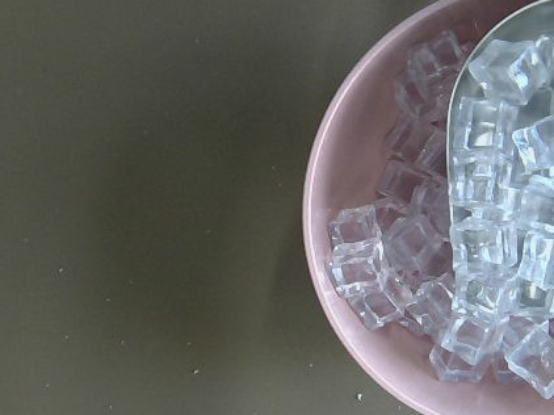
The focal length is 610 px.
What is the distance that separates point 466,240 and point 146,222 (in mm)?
185

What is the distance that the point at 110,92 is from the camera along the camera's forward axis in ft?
1.176

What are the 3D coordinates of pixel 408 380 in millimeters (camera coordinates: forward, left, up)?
(281, -63, -82)

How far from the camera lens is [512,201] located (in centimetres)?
26.3

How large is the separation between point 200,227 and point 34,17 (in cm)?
14.9

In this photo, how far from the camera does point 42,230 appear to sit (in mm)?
360

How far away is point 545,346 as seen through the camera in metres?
0.265

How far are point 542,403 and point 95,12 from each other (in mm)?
317

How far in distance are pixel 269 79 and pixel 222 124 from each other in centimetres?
3.7

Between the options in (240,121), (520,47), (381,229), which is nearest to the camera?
(520,47)

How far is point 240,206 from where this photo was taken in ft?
1.171

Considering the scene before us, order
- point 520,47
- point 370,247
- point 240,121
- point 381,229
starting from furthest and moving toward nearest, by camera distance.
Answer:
point 240,121, point 381,229, point 370,247, point 520,47

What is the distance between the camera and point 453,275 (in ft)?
0.962

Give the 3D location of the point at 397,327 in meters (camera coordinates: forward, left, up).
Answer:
(0.319, -0.064, -0.064)

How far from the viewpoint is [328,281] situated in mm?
280

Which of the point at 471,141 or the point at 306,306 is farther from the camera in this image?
the point at 306,306

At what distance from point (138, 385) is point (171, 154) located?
137 mm

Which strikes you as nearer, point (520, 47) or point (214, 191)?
point (520, 47)

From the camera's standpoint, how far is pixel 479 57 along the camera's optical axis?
0.835ft

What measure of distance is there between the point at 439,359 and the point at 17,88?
0.906 ft

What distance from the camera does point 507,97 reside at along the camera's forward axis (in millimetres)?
260

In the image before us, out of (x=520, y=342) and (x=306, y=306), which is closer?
(x=520, y=342)

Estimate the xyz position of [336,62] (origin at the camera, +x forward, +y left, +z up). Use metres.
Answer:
(0.355, -0.035, 0.084)
